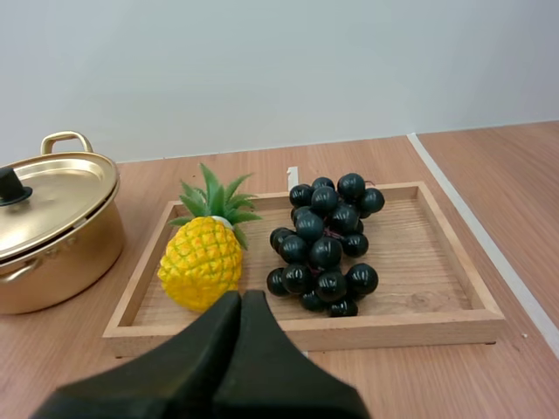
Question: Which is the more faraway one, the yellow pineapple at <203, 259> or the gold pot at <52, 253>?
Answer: It would be the gold pot.

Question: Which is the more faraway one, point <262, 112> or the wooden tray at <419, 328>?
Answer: It would be point <262, 112>.

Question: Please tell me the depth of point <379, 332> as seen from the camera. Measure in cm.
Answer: Maybe 21.7 centimeters.

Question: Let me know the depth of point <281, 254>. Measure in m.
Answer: 0.240 meters, roughly.

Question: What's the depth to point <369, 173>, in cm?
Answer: 40.2 centimeters or so.

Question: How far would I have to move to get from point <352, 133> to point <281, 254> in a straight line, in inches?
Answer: About 11.2 inches apart.

